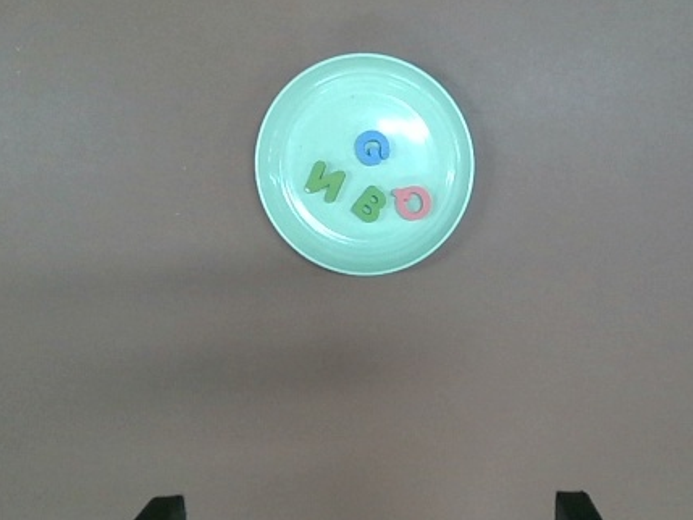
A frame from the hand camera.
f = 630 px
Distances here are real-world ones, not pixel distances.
Query: Judging from the image, how far is point (222,501) from point (163,469)?
Result: 6.9 centimeters
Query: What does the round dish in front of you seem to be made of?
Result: Smooth, glossy plastic
Query: If I drew a straight line from point (664,31) to point (96,289), how long would it be?
Result: 59.2 centimeters
Query: Point (163,469) and point (309,5): which is further from the camera?
Result: Point (163,469)
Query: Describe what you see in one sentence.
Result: A mint green plate holding four small colourful letters, one blue, two green and one pink, sits on a plain grey-brown surface, with two dark gripper tips at the bottom edge of the view.
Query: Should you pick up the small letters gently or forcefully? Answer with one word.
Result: Gently
Query: Measure how far the pale mint green round plate seen at (285,210) and point (309,5) are from each other.
Result: 18.7 centimeters
